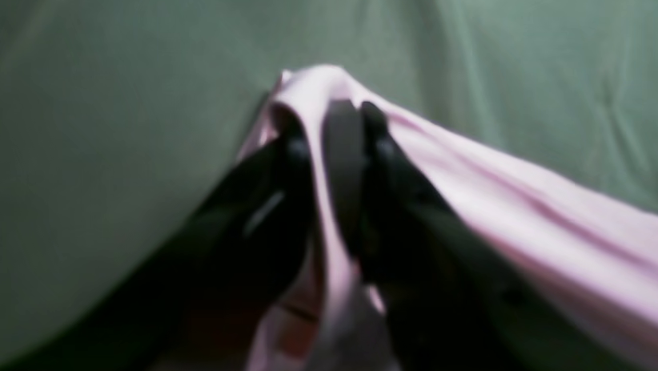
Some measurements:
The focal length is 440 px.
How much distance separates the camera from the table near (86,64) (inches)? about 6.1 in
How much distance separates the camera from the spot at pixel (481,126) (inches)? about 7.7 in
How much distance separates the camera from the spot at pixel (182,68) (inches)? about 6.5 in
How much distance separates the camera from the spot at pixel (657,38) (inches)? about 9.3 in
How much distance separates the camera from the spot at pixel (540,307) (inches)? about 2.5 in
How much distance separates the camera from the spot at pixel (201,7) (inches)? about 6.7 in
